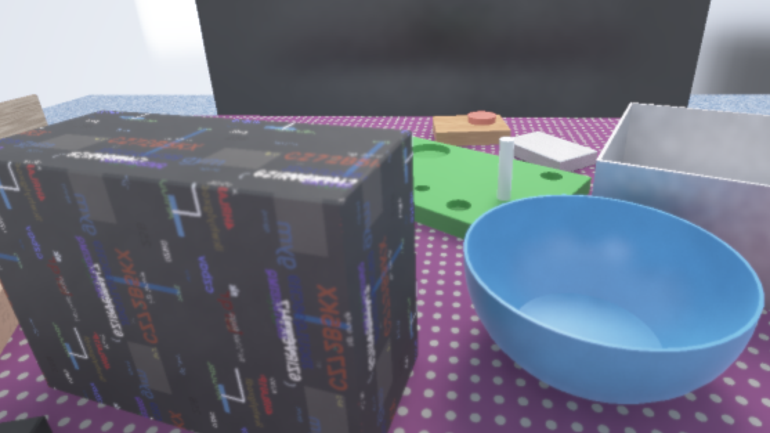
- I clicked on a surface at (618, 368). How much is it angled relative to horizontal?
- 84°.
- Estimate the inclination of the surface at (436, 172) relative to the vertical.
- 90°.
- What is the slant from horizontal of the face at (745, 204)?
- 90°.
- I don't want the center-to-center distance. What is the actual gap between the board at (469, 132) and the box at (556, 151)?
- 0.5 in.
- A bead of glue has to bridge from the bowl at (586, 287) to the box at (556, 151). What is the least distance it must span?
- 5.9 in.
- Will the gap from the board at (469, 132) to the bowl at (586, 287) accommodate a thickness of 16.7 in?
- No.
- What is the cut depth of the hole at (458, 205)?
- 0.2 in.
